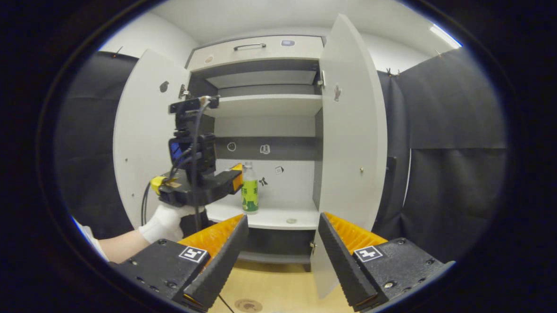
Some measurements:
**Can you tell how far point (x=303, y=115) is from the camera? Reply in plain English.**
Point (x=303, y=115) is at a depth of 60 centimeters.

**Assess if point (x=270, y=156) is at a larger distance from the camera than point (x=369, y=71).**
Yes.

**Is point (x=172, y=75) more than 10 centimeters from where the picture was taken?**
Yes.

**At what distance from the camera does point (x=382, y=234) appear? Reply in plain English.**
The distance between the lens and point (x=382, y=234) is 86 centimeters.

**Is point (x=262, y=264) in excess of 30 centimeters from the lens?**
Yes.

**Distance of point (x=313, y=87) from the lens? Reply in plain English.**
Point (x=313, y=87) is at a depth of 62 centimeters.

